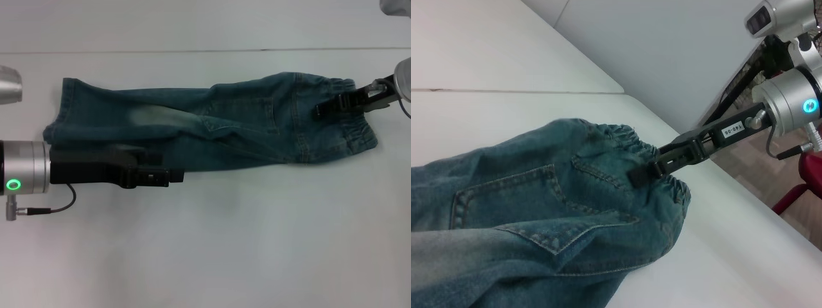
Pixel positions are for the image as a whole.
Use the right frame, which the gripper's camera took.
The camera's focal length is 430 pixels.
**Question:** Under 72 centimetres from the camera, the red chair seen at [817, 184]? Reply YES or NO.
**Answer:** NO

**Question:** Which lies at a shorter distance from the camera: the point at [419, 155] or the point at [466, 88]?
**Answer:** The point at [419, 155]

**Question:** Find how much deeper the point at [661, 24] is than the point at [685, 243] in this image. Round it. Don't use digits.
**Answer:** Thirty-seven centimetres

**Question:** How far is it from the red chair seen at [817, 184] over to the point at [667, 246]? Round it. Don't use digits.
**Answer:** One hundred eleven centimetres

**Question:** Which one is closer up, the point at [667, 246] or the point at [723, 71]?
**Answer:** The point at [667, 246]

**Question:** Please give distance of the point at [661, 24] from the point at [419, 155]. Round it. Don't use digits.
**Answer:** Sixty-one centimetres

**Question:** From this vantage point, how far off is the point at [706, 51]? Round it. Don't use digits.
**Answer:** Eighty-two centimetres

